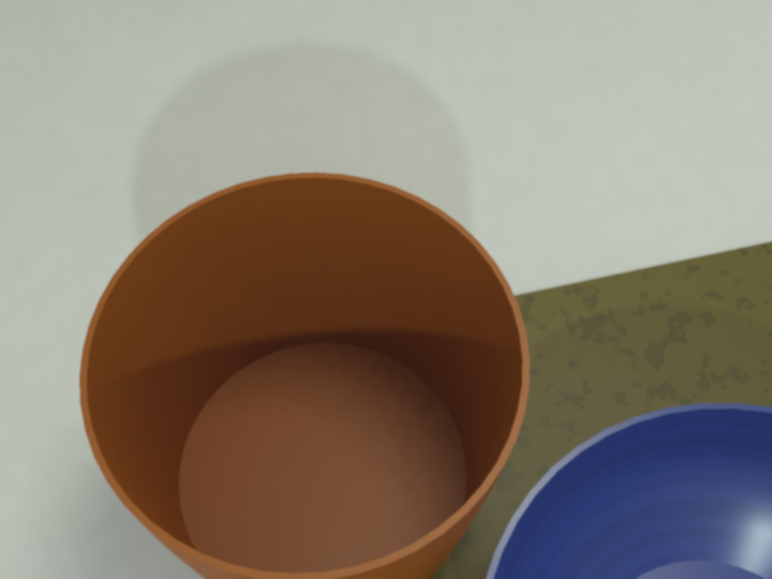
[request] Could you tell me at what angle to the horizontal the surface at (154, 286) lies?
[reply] 86°
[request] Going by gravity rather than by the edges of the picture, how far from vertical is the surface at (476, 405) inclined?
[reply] 5°
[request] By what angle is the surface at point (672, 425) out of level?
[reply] 78°
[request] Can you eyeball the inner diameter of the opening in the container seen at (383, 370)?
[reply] 13 cm
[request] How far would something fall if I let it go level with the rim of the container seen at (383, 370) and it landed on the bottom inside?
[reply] 10 cm
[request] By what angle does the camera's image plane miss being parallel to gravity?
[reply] 61°
